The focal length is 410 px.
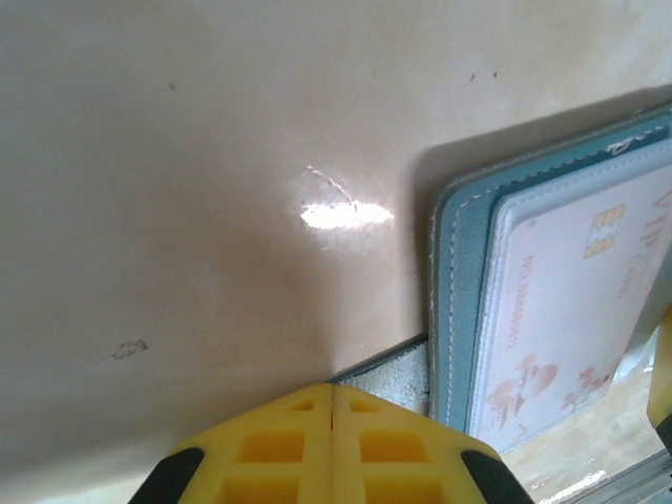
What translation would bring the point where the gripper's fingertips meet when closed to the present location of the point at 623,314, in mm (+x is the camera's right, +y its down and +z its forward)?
(81, -18, 21)

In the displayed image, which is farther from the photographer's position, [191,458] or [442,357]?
[442,357]

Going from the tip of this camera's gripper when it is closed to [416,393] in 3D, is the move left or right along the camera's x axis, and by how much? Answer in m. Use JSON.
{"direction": "right", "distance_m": 0.022}

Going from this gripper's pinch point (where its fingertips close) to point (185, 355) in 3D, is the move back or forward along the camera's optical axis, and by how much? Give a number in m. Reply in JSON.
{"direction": "back", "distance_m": 0.021}

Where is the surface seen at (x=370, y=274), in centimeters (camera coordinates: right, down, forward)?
(0.8, 0.4, 8.1)

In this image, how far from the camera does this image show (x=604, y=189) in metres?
0.083

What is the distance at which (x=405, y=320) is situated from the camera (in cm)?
9.2

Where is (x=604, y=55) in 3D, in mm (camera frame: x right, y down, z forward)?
(52, -38, 77)

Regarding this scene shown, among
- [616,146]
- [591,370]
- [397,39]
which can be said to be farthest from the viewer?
[591,370]

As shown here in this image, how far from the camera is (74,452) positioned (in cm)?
7.4

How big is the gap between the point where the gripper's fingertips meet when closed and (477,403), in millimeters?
39

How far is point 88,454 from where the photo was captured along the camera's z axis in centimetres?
7.6

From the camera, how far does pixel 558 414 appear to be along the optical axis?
0.434 ft

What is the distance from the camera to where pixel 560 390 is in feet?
0.402

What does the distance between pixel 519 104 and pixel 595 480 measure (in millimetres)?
241

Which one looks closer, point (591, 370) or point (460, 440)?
point (460, 440)

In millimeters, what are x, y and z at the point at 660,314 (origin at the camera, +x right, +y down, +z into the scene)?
(112, 20, 137)

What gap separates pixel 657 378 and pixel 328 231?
12.3 cm

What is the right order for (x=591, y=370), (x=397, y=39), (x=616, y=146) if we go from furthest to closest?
(x=591, y=370) → (x=616, y=146) → (x=397, y=39)

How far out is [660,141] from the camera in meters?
0.084

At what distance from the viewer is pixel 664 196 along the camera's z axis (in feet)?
0.302

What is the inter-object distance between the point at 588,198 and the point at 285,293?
0.206 feet

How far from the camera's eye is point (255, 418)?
0.246ft

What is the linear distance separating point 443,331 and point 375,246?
0.026m

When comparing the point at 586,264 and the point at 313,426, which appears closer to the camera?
the point at 313,426

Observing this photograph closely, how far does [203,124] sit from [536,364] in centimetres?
9.9

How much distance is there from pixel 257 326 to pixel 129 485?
45 mm
